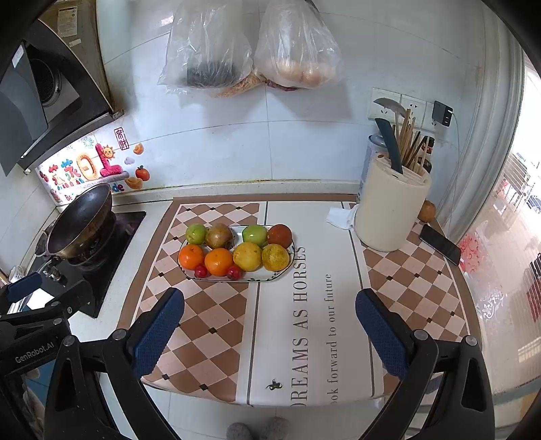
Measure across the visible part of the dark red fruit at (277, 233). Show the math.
Actual span ≈ 5.6 cm
Edge pixels: (267, 231), (292, 238)
Apparent span = sqrt((292 - 267)^2 + (238 - 231)^2) = 26 px
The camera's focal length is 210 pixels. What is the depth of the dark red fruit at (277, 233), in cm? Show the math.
Distance = focal length * actual span / apparent span = 210 * 5.6 / 26 = 45.2 cm
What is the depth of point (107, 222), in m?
0.491
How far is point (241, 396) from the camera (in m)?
0.281
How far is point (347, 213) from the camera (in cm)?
56.0
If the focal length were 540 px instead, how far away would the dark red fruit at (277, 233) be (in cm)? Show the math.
Distance = focal length * actual span / apparent span = 540 * 5.6 / 26 = 116.3 cm
